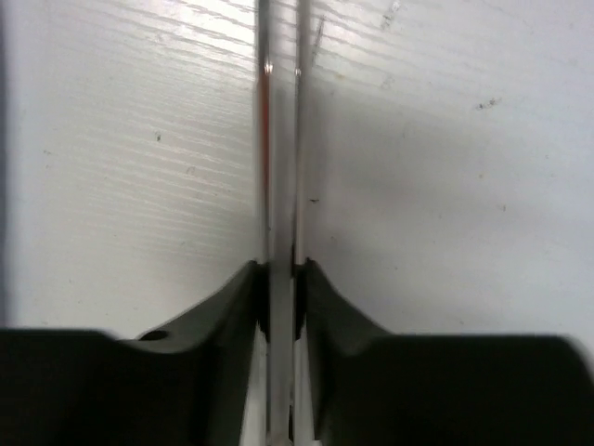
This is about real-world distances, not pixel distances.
The vector from the spot at pixel (27, 292) to the spot at pixel (181, 268) has a length of 6.8cm.
The distance from the camera to the spot at pixel (190, 127) comes out to 13.0cm.
From where the picture was taken, the spot at pixel (392, 264) is about 14.9cm away.
The camera is separated from the spot at pixel (181, 268) by 15.0cm.
The segment joining the spot at pixel (210, 137) and the spot at pixel (6, 110) has a length of 7.2cm.
The Euclidean distance from the spot at pixel (190, 127) to the spot at pixel (484, 156) measures 10.8cm.
Seen from the camera, the spot at pixel (27, 292) lies at a depth of 15.3cm.
Seen from the camera, the spot at pixel (210, 137) lies at a depth of 13.1cm.
